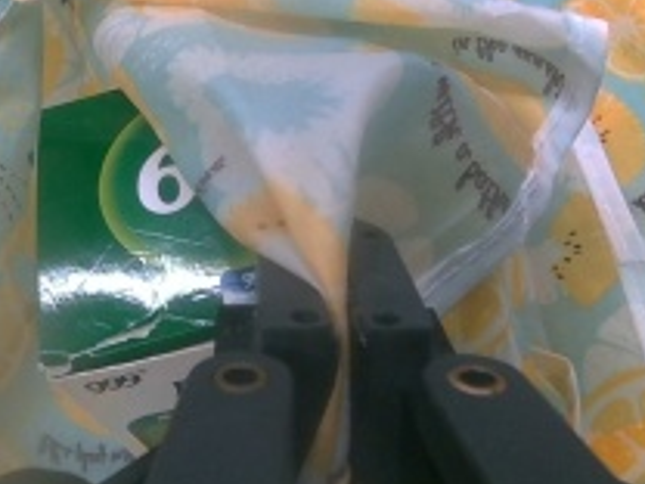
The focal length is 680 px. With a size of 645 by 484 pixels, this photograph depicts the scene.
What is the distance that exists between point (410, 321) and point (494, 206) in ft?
0.205

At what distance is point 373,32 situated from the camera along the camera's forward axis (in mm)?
127

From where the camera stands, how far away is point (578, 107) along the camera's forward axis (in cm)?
13.2

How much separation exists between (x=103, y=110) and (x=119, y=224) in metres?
0.036

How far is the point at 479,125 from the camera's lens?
124 millimetres

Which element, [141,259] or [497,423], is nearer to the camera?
[497,423]

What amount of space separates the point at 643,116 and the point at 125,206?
0.588 ft

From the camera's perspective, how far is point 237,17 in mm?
135

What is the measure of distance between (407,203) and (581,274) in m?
0.086

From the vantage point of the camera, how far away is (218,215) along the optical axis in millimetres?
116

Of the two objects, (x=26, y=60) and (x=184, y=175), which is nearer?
(x=184, y=175)

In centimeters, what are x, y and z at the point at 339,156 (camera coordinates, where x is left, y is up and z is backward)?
(-0.2, 1.2, -9.9)

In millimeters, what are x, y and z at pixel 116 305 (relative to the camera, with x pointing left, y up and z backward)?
(41, -13, -130)

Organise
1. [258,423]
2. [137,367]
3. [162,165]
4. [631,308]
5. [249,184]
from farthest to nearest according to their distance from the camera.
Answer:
1. [631,308]
2. [162,165]
3. [137,367]
4. [249,184]
5. [258,423]

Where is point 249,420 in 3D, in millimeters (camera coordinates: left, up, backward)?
(7, -17, -63)

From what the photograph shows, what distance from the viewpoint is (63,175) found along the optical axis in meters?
0.148

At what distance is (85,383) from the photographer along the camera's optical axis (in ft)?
0.419

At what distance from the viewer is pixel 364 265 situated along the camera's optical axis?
0.306 ft

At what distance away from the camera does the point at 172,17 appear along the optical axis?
0.140 metres

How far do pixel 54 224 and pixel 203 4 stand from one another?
57 mm

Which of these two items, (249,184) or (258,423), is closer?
(258,423)

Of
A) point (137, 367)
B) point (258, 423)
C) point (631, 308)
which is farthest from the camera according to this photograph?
point (631, 308)
